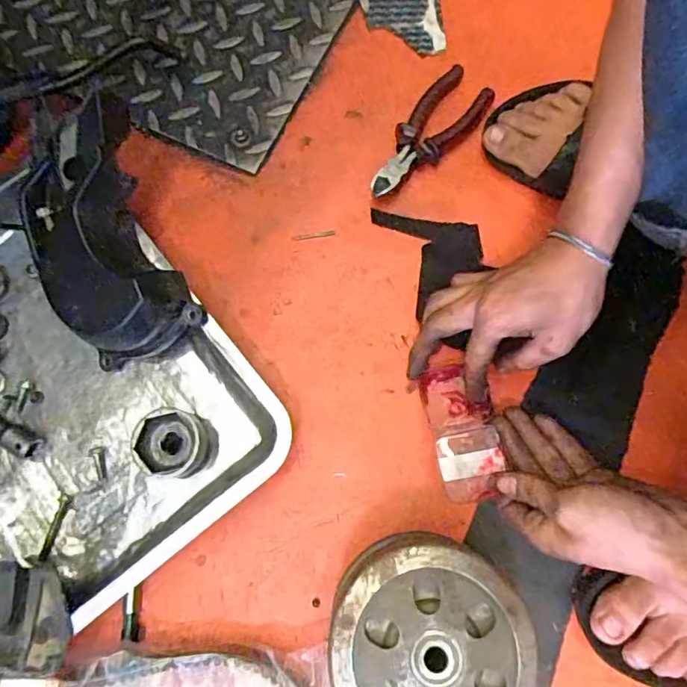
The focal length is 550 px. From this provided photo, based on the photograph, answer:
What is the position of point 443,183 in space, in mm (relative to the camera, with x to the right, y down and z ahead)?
(94, -150, 510)

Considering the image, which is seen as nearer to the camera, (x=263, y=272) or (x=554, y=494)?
(x=554, y=494)

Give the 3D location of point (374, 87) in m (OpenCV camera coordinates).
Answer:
(0.031, -0.253, 0.541)

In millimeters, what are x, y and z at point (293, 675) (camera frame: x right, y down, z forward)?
(-35, 234, 385)

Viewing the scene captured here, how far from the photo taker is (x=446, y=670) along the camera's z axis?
33.0 cm

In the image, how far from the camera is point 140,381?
473 millimetres

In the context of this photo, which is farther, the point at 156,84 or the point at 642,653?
the point at 156,84

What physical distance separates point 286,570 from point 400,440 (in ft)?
0.453

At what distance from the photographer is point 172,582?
432 millimetres

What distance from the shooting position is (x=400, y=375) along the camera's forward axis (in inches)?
18.45

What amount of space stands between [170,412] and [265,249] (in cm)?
17.4

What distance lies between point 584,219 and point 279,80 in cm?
33.5

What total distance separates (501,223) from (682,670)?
367 millimetres

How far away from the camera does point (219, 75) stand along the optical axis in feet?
1.803

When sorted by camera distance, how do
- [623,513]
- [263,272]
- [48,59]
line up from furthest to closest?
1. [48,59]
2. [263,272]
3. [623,513]

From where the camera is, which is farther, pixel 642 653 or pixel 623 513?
pixel 642 653

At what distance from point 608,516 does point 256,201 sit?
1.257ft

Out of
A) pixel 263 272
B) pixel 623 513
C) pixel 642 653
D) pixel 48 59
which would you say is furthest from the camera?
pixel 48 59

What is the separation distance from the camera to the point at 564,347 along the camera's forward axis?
389mm

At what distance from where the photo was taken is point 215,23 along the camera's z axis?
0.563 m

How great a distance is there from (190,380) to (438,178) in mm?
292

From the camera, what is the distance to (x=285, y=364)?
473mm

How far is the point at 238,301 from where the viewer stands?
493mm
